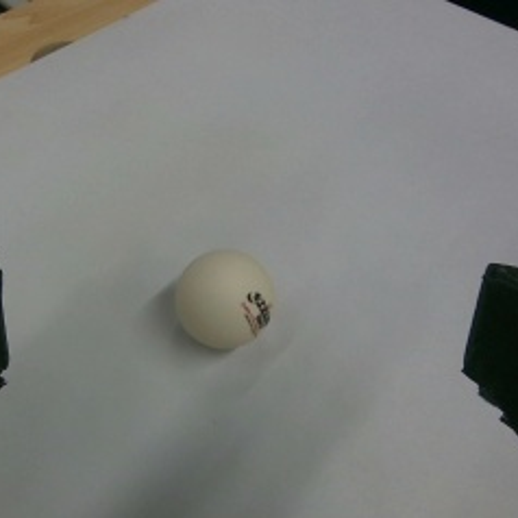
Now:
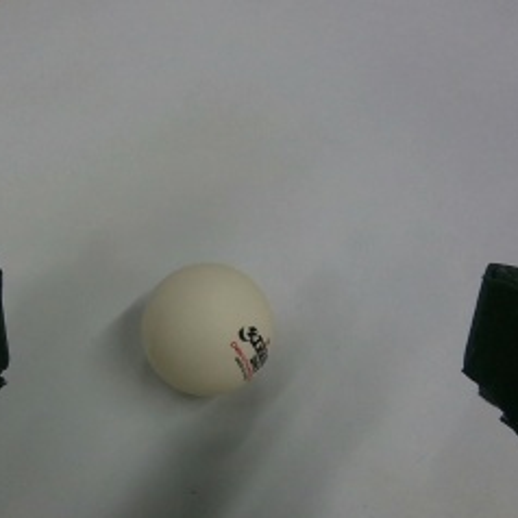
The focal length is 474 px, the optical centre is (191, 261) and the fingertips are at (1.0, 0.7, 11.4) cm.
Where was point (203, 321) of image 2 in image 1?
[219, 288]
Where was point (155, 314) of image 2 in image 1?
[184, 290]
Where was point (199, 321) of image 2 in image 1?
[215, 288]
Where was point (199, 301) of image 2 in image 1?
[215, 274]
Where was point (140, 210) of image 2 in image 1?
[170, 215]
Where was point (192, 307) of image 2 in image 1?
[210, 279]
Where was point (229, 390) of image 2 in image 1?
[240, 342]
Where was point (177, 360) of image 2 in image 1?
[201, 318]
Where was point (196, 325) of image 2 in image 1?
[214, 291]
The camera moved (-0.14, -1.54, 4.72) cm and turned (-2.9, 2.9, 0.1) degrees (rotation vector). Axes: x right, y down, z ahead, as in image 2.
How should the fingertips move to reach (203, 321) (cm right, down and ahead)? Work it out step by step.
In image 1: (219, 288)
Lens distortion: small
Without the rotation = (219, 288) rotated by (2.9, -2.9, -0.1) degrees = (195, 264)
Disparity in y = 264 − 321 = -57 px
Pixels from centre = 264 − 261 = 3 px
Depth = (focal length × move down − pixels from centre × move ahead) ÷ disparity = (474 × (-1.54) − 3 × 4.72) ÷ (-57) = (-729.96 − 14.16) ÷ (-57) = -744.12 ÷ (-57) = 13.1 cm
Right of the camera = (x − centre x) × depth ÷ focal length = (203 − 191) × 13.1 ÷ 474 = 0.3 cm
Down from the camera = (y − centre y) × depth ÷ focal length = (321 − 261) × 13.1 ÷ 474 = 1.7 cm
Offset = (right, down, depth) − fingertips = (0.3, 1.7, 13.1) − (1.0, 0.7, 11.4) = (-0.7, 1.0, 1.7) cm
Would the fingertips close on that exact spot? maybe
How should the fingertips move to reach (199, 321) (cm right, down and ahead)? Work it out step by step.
In image 1: (215, 288)
Lens distortion: small
Without the rotation = (215, 288) rotated by (2.9, -2.9, -0.1) degrees = (191, 264)
Disparity in y = 264 − 321 = -57 px
Pixels from centre = 264 − 261 = 3 px
Depth = (focal length × move down − pixels from centre × move ahead) ÷ disparity = (474 × (-1.54) − 3 × 4.72) ÷ (-57) = (-729.96 − 14.16) ÷ (-57) = -744.12 ÷ (-57) = 13.1 cm
Right of the camera = (x − centre x) × depth ÷ focal length = (199 − 191) × 13.1 ÷ 474 = 0.2 cm
Down from the camera = (y − centre y) × depth ÷ focal length = (321 − 261) × 13.1 ÷ 474 = 1.7 cm
Offset = (right, down, depth) − fingertips = (0.2, 1.7, 13.1) − (1.0, 0.7, 11.4) = (-0.8, 1.0, 1.7) cm
Would the fingertips close on that exact spot? maybe
